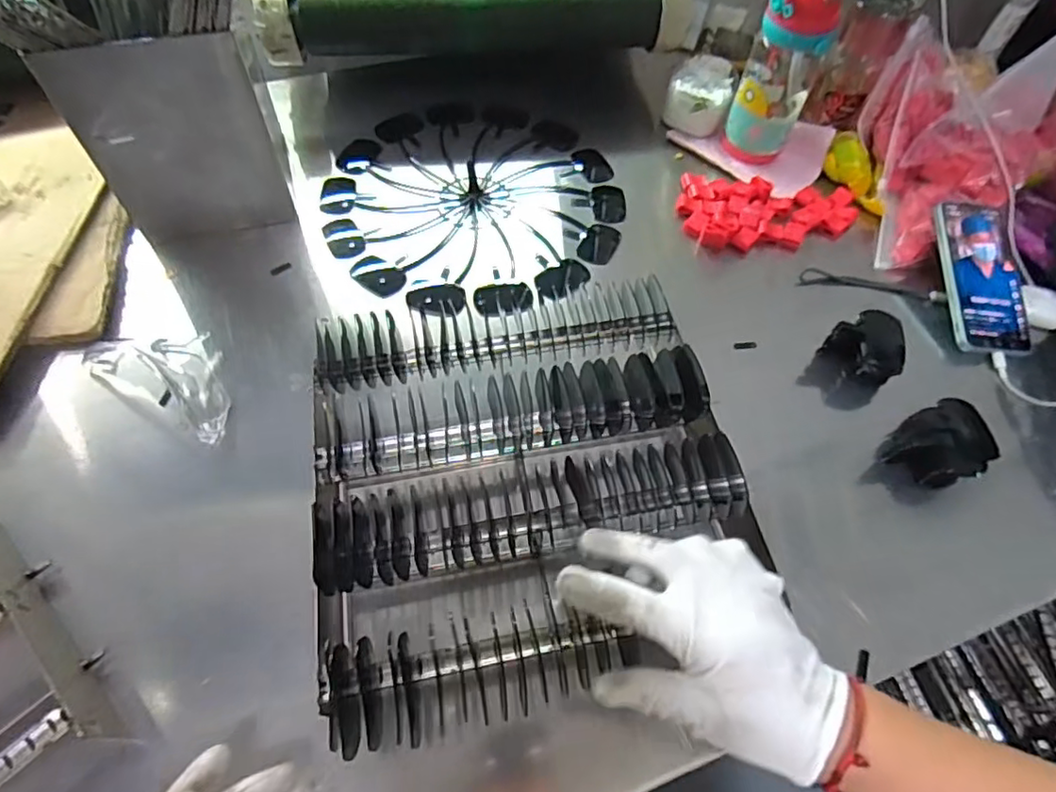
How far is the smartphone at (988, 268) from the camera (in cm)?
60.0
